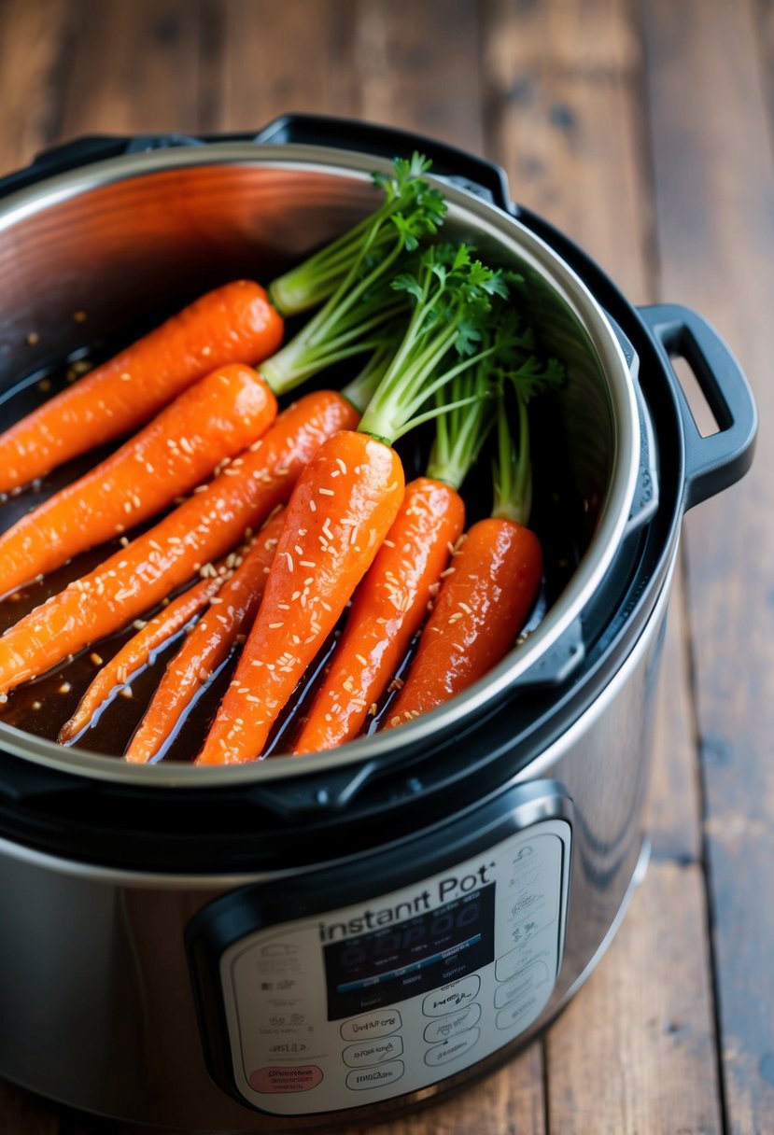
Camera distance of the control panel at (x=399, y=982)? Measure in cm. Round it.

62 cm

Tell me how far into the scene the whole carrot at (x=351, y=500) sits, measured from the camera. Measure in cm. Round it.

67 cm

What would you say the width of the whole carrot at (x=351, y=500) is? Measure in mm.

35 mm

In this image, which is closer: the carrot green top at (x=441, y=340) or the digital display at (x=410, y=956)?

The digital display

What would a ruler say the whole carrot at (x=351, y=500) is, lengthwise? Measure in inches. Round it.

8 in

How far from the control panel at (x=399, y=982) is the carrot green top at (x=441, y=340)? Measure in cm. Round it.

23 cm

